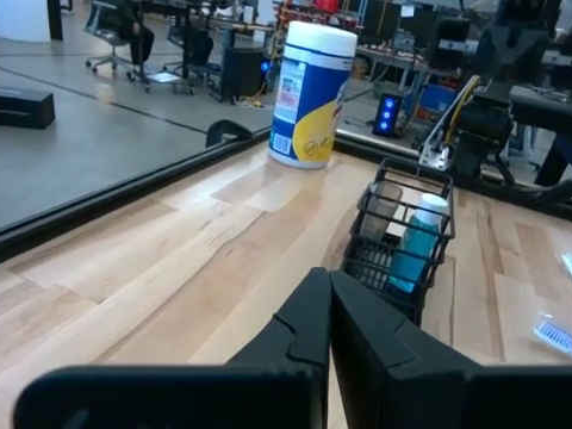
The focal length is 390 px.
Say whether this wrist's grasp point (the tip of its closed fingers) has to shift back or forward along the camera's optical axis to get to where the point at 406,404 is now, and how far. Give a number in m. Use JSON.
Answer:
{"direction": "back", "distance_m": 0.058}

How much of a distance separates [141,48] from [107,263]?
4.11 metres

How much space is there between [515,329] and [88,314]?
384mm

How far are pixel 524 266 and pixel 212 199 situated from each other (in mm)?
404

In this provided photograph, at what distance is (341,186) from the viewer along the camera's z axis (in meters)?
0.59

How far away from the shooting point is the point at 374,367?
6.3 cm

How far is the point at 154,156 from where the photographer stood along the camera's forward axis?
2.57 meters

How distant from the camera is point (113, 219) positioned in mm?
401

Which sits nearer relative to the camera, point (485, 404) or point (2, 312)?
point (485, 404)

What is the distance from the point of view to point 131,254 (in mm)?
358

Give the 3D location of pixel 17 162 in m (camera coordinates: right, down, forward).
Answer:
(-1.546, -0.298, 2.227)

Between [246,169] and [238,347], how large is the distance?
0.34m

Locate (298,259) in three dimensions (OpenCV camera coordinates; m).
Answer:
(0.013, 0.047, 0.403)

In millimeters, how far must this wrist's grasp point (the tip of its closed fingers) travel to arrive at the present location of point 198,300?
235

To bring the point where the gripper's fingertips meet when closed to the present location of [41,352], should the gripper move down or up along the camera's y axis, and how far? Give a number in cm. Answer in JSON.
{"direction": "down", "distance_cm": 7.0}

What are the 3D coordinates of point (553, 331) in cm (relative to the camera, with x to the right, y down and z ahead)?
(26.8, 11.8, 37.7)

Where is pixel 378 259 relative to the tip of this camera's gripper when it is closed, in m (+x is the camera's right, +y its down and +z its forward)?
(0.069, 0.019, 0.229)

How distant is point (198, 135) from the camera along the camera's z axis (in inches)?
118.17

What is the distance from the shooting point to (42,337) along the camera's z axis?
0.26m

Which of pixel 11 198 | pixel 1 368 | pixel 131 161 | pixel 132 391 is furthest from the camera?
pixel 131 161

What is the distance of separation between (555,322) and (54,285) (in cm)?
47.9

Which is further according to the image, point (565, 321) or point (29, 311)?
point (565, 321)

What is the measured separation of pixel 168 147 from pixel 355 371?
9.281ft

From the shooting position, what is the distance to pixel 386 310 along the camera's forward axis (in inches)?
3.07

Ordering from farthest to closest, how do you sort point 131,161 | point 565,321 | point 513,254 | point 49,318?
point 131,161 → point 513,254 → point 565,321 → point 49,318

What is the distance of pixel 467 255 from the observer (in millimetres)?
476

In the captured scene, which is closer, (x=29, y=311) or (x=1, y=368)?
(x=1, y=368)
